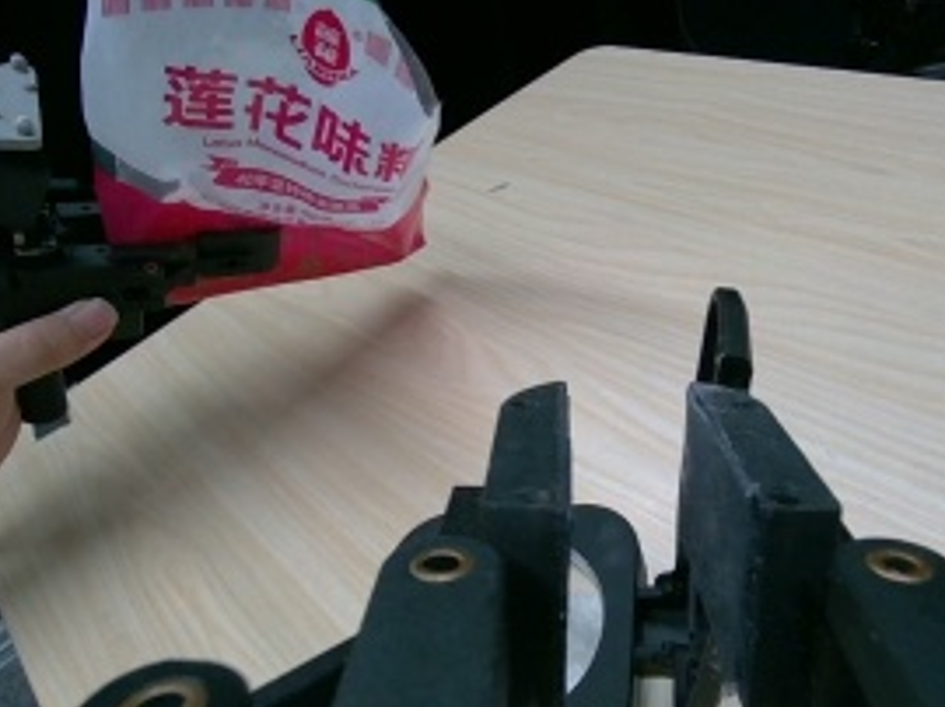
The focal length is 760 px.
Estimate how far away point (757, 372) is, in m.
0.349
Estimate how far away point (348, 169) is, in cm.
33.5
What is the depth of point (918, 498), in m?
0.283
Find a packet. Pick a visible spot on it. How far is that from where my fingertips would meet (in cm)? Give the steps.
Where the fingertips would meet: pixel (622, 442), depth ≈ 11.2 cm
Packet: pixel (260, 110), depth ≈ 29.8 cm
Forward = object depth − fingertip depth = 29.8 − 11.2 = 18.6 cm
Right of the fingertips ≈ -12.7 cm
Down from the fingertips ≈ -12.0 cm
Total distance = √(forward² + right² + down²) = √(18.6² + (-12.7)² + (-12.0)²) = 25.5 cm
